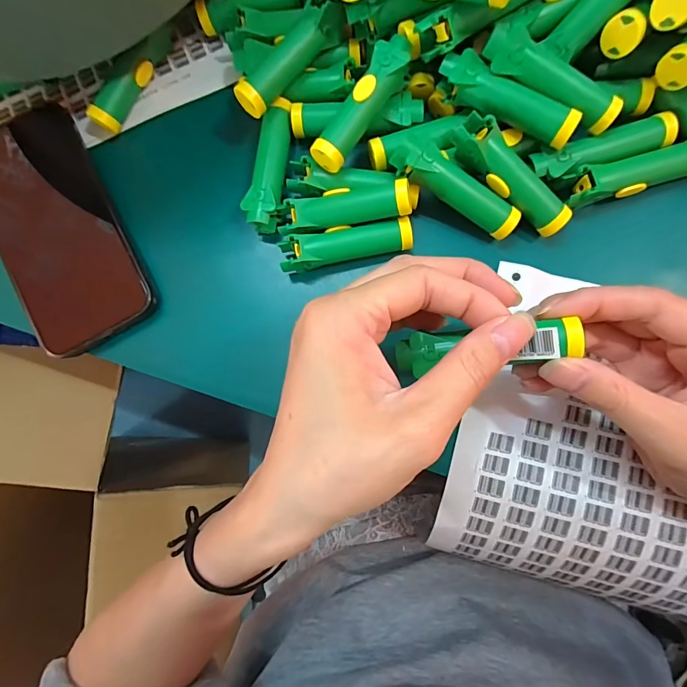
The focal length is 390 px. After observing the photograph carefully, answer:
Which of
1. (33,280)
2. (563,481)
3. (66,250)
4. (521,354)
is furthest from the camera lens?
(66,250)

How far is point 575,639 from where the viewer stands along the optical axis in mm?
316

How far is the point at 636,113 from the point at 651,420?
187 millimetres

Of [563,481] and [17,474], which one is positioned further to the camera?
[17,474]

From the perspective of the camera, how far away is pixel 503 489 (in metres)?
0.223

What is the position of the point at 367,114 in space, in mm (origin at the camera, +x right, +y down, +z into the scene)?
(14, -131, 225)

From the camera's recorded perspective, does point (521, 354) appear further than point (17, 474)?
No

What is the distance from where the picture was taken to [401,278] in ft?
0.502

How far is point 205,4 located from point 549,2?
0.208 m

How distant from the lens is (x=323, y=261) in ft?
0.779

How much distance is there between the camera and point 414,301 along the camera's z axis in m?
0.155

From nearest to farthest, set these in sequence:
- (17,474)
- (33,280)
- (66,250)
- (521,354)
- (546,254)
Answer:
(521,354) < (546,254) < (33,280) < (66,250) < (17,474)

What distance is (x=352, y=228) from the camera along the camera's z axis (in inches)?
9.38

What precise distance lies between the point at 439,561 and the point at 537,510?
0.423 feet

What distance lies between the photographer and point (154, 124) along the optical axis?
282mm

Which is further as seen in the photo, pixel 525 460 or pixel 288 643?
pixel 288 643

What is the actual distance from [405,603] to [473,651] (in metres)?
0.057

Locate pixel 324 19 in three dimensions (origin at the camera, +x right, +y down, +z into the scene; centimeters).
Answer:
(-1.1, -18.8, 22.9)

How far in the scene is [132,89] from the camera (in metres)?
0.269

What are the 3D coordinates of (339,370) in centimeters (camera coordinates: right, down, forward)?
(-0.1, 1.0, 13.6)

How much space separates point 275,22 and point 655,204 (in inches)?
10.51

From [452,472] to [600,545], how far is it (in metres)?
0.091

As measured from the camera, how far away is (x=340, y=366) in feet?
0.448
